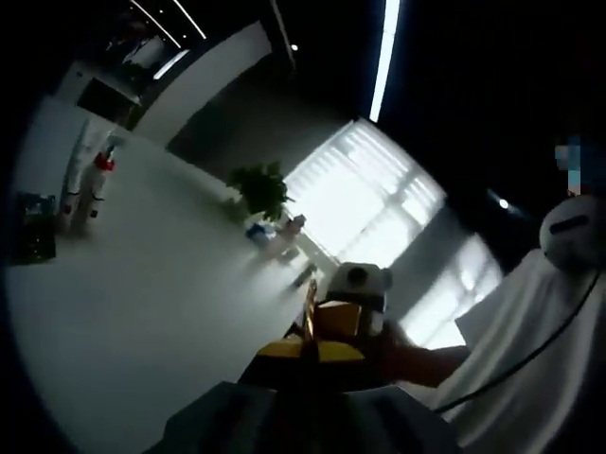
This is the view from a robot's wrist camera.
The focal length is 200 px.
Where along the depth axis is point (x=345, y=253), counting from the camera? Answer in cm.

230.7 cm

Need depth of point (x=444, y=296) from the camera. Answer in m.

2.062 m

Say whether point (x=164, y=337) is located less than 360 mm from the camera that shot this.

yep

